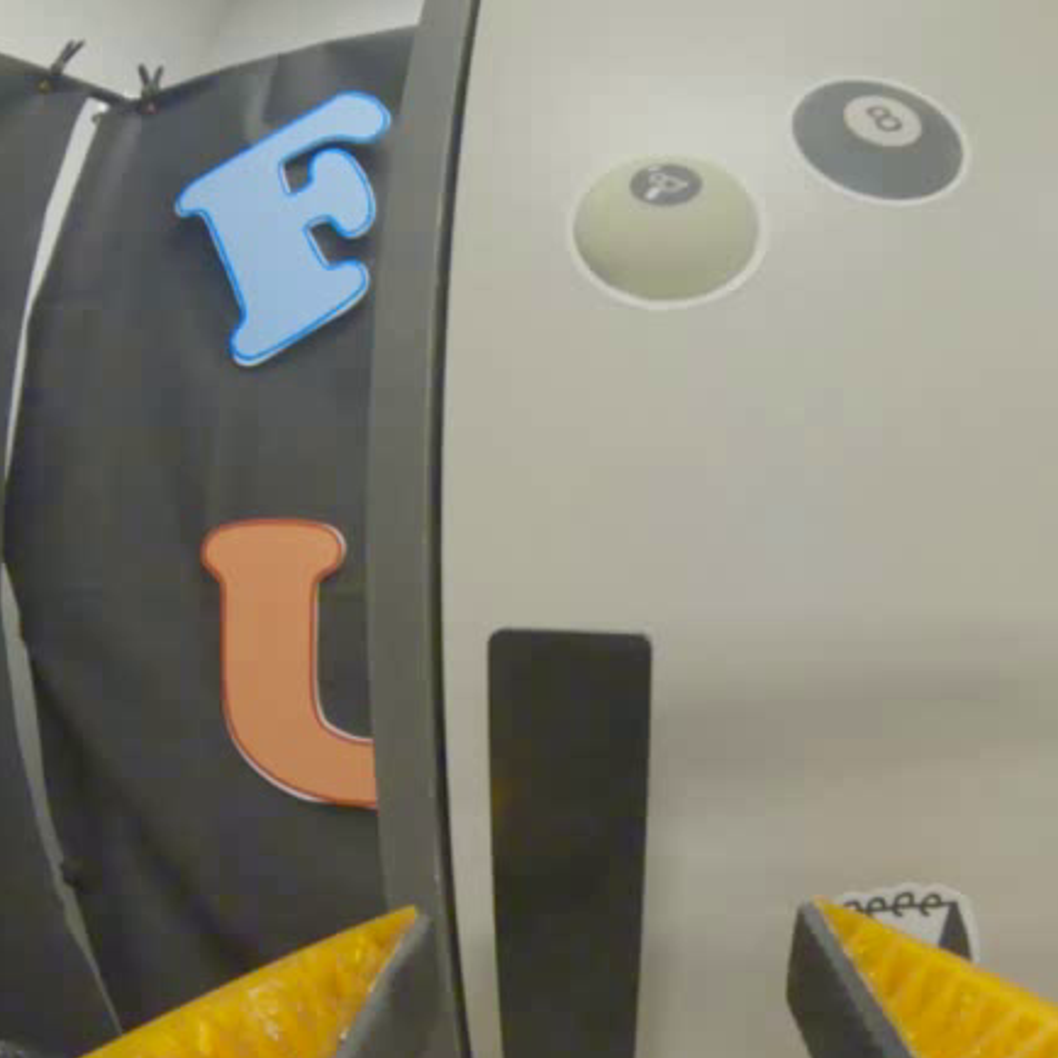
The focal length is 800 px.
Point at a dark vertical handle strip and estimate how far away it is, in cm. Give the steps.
Position in the image: (571, 881)
Edge pixels: (493, 886), (644, 886)
Span in the image = 644 − 493 = 151 px
True span ≈ 3.6 cm
Depth = focal length × true span ÷ span in the image = 800 × 3.6 ÷ 151 = 19.1 cm
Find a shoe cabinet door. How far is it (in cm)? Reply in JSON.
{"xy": [986, 703], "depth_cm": 17.0}
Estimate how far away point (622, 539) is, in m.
0.178
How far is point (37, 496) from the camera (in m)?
0.746
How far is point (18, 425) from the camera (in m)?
0.740
